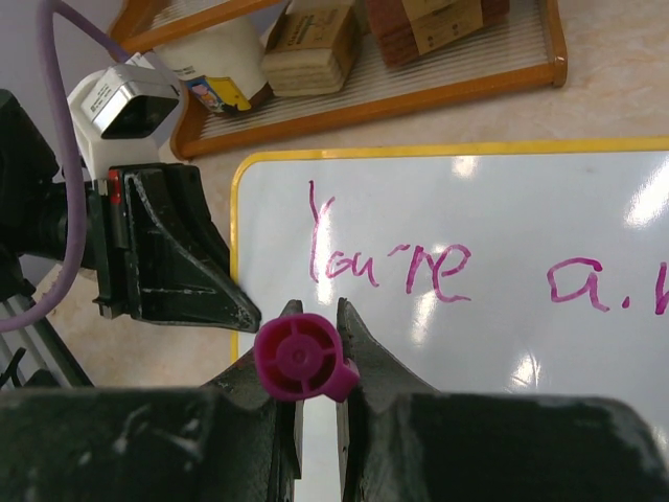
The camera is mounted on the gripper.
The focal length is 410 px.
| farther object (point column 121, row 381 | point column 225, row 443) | point column 121, row 381 |
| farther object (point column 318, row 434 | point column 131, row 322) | point column 131, row 322 |
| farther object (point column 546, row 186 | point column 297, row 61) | point column 297, row 61 |
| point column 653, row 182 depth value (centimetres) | 15.8 |
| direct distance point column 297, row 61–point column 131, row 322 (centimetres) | 37.0 |
